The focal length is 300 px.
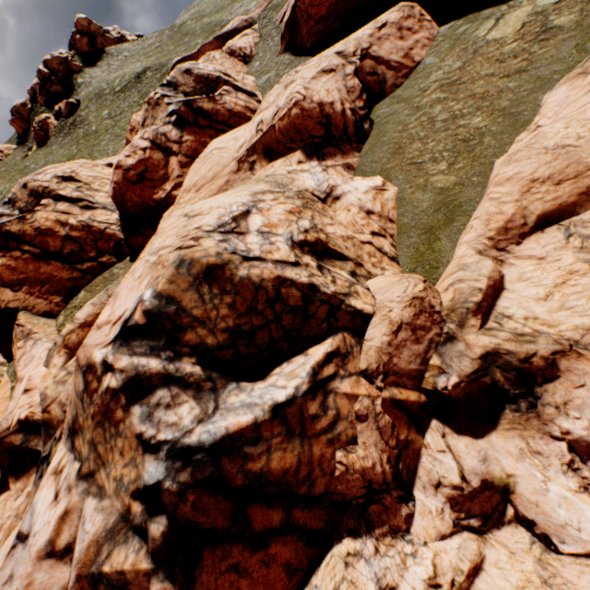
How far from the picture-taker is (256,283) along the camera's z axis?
7895 mm

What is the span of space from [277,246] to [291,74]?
17.5m

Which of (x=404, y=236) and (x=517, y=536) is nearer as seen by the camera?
(x=517, y=536)

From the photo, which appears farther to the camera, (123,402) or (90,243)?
(90,243)

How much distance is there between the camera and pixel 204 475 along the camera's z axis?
5.92 meters

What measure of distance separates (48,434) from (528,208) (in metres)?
21.2

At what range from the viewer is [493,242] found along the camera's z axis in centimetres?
910

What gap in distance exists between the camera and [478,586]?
21.2 feet

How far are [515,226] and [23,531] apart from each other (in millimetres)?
15566

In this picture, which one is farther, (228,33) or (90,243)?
(228,33)

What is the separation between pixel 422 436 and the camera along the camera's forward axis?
7887 millimetres

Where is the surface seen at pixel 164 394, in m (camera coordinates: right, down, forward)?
(-3.14, 2.38, 7.10)

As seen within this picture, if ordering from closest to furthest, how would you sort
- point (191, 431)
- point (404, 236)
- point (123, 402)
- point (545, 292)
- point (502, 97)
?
1. point (191, 431)
2. point (123, 402)
3. point (545, 292)
4. point (404, 236)
5. point (502, 97)

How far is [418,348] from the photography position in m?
8.12

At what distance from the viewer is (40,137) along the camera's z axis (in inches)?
2197

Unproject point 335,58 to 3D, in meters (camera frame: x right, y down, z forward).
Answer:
(2.40, -14.14, 17.64)

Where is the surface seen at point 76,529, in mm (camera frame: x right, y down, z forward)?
(-5133, 5524, 6945)

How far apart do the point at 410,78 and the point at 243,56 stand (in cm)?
2467

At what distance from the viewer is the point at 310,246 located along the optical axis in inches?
366

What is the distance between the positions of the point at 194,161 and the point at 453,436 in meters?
23.5

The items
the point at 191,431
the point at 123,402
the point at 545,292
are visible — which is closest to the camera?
the point at 191,431

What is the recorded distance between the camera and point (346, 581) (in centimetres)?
635

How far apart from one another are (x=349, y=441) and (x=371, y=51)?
22047 mm
